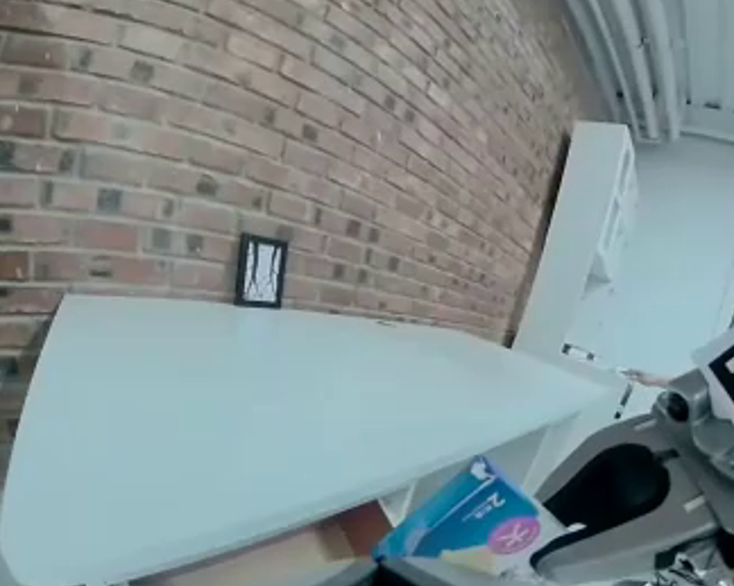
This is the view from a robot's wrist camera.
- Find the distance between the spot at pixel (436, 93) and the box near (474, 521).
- Close to 115.9 centimeters.
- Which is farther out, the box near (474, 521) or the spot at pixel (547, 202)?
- It would be the spot at pixel (547, 202).
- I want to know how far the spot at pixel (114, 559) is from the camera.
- Somewhere near 9.3 centimeters.
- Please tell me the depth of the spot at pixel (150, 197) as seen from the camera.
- Somewhere near 59.6 centimeters.
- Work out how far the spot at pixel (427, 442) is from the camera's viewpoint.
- Roughly 28.0 centimeters.
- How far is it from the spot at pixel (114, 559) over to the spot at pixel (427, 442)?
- Looks like 24.9 centimeters.
